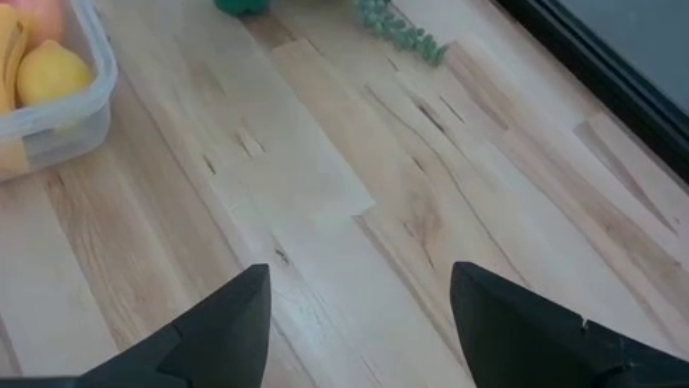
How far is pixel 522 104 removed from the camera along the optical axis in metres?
0.37

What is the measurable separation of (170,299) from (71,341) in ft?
0.17

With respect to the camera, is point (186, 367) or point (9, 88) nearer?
point (186, 367)

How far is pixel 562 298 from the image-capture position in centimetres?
29.9

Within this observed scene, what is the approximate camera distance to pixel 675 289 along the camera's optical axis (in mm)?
319

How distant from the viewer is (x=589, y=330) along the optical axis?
72 millimetres

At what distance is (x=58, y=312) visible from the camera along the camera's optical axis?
23.5 centimetres

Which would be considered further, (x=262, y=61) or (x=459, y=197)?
(x=262, y=61)

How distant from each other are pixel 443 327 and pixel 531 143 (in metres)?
0.17

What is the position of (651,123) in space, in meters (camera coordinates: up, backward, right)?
(0.055, -0.375, 0.242)

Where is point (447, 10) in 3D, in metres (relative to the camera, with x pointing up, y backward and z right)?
(0.162, -0.412, 0.091)

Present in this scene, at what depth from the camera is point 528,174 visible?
342 mm

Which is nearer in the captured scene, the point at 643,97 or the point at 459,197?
the point at 459,197

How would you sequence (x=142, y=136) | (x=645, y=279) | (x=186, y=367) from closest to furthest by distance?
(x=186, y=367)
(x=142, y=136)
(x=645, y=279)

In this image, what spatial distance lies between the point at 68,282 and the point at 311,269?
136 mm

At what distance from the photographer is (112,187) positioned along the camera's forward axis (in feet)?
0.90

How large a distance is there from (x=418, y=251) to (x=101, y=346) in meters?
0.19

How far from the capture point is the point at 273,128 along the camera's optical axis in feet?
1.04

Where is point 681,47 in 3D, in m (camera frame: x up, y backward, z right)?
(0.590, -1.920, 1.352)

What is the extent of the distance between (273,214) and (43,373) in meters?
0.15

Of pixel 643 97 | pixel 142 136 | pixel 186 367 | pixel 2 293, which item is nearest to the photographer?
pixel 186 367

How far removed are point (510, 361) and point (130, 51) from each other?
1.098ft

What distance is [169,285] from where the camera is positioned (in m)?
0.25
